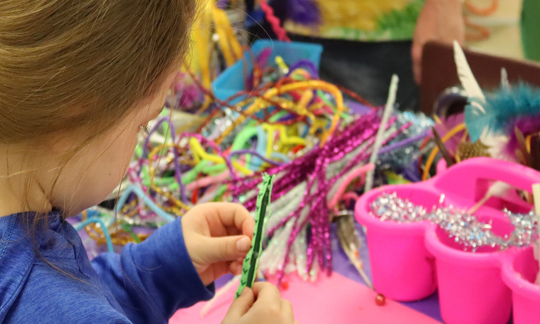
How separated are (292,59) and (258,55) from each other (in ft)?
0.27

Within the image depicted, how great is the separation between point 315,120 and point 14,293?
54 cm

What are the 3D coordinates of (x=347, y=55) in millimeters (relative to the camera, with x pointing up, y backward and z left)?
(190, -941, -138)

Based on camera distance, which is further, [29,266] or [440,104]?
[440,104]

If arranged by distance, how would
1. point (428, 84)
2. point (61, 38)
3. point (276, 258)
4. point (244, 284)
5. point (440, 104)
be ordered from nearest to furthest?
point (61, 38)
point (244, 284)
point (276, 258)
point (440, 104)
point (428, 84)

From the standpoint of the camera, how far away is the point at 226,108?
0.83 meters

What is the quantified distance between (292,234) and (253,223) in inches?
4.8

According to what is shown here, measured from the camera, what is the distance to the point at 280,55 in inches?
38.7

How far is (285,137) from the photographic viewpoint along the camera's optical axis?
0.75m

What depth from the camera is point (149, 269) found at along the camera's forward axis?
0.47 metres

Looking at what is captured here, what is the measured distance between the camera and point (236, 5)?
1.02 m

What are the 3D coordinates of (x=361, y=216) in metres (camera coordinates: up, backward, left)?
(-0.05, -0.52, -0.09)

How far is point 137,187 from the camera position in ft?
2.18

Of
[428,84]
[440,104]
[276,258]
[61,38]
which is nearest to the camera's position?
[61,38]

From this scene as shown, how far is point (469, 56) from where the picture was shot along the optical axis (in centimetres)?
75

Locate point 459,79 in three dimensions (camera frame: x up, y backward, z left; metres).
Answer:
(0.12, -0.74, -0.27)

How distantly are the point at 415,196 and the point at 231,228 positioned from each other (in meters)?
0.19

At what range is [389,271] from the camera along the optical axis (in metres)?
0.51

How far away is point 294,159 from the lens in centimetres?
68

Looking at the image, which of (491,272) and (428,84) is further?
(428,84)

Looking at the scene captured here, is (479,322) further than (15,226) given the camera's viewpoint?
Yes

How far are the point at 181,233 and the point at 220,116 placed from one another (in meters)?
0.37

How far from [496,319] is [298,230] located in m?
0.23
